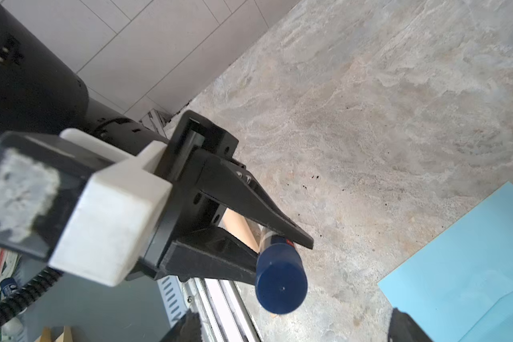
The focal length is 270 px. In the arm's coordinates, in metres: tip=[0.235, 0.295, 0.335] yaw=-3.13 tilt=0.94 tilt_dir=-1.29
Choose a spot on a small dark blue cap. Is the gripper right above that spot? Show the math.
Small dark blue cap: at (282, 280)
Going straight down, the gripper lands at: (371, 311)
Offset right in the picture ≈ -0.012 m
Offset up in the picture ≈ 0.017 m
Picture right, in the arm's axes = (cos(yaw), sin(yaw)) = (cos(-3.13), sin(-3.13)) = (-1.000, -0.012)
Picture up, in the arm's axes = (-sin(yaw), cos(yaw)) = (0.012, -1.000)
Move = offset right × picture right + offset up × picture up = -0.012 × (-1.000, -0.012) + 0.017 × (0.012, -1.000) = (0.012, -0.017) m
New position = tip + move = (0.235, 0.295) + (0.012, -0.017) = (0.247, 0.278) m
Length of the move = √(0.012² + (-0.017)²) = 0.021 m
Lined up (within 0.02 m)? 0.021 ≥ 0.02, so no
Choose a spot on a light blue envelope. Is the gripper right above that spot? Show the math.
Light blue envelope: at (495, 288)
Going straight down, the gripper lands at: (371, 311)
Offset right in the picture ≈ 0.153 m
Offset up in the picture ≈ 0.023 m
Picture right, in the arm's axes = (cos(yaw), sin(yaw)) = (cos(-3.13), sin(-3.13)) = (-1.000, -0.012)
Picture up, in the arm's axes = (-sin(yaw), cos(yaw)) = (0.012, -1.000)
Move = offset right × picture right + offset up × picture up = 0.153 × (-1.000, -0.012) + 0.023 × (0.012, -1.000) = (-0.153, -0.025) m
New position = tip + move = (0.235, 0.295) + (-0.153, -0.025) = (0.082, 0.270) m
Length of the move = √((-0.153)² + (-0.025)²) = 0.155 m
Lined up (within 0.02 m)? 0.155 ≥ 0.02, so no
